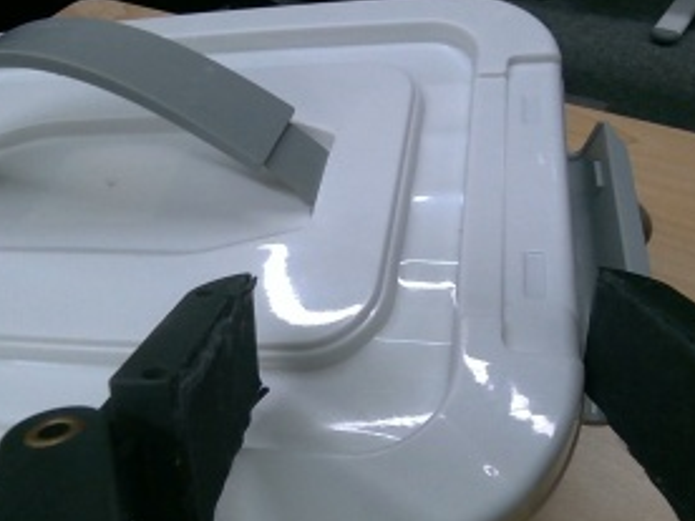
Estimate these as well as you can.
Relative to the surface at 487,519, how far back does the surface at 497,227 sit? Answer in mm. Return JSON.
Answer: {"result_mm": 54}
What margin of depth does the surface at 517,215 have over the surface at 555,401? Answer in mm. Return JSON.
Answer: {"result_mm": 47}
Of the surface at 590,13 and the surface at 575,356, which one is farther from the camera? Return JSON.
Answer: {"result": "surface at 590,13"}
What's the distance to the surface at 580,373 from the camera position? Answer in mm. Return JSON.
Answer: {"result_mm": 96}
So how far is the surface at 590,13 from the surface at 497,227? Answer in mm. Return JSON.
Answer: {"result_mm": 1661}
